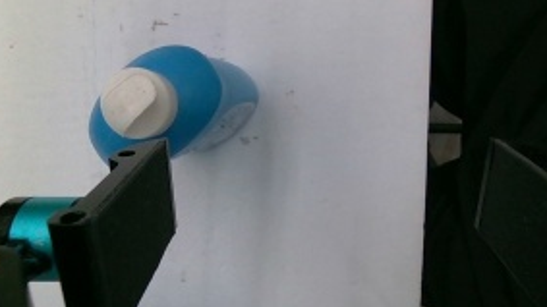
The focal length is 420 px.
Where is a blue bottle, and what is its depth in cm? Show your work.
Location: (180, 97)
Endpoints: (170, 46), (176, 154)
Size in pixels = √((176 - 170)² + (154 - 46)²) = 108 px
Actual size ≈ 5.7 cm
Distance from the camera = focal length · actual size / size in pixels = 420 · 5.7 / 108 = 22.2 cm
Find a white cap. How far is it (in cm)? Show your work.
Location: (138, 101)
Endpoints: (113, 78), (165, 130)
Size in pixels = √((165 - 113)² + (130 - 78)²) = 74 px
Actual size ≈ 3.3 cm
Distance from the camera = focal length · actual size / size in pixels = 420 · 3.3 / 74 = 18.7 cm
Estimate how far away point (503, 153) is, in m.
0.10
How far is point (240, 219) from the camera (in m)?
0.39
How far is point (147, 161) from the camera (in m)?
0.09
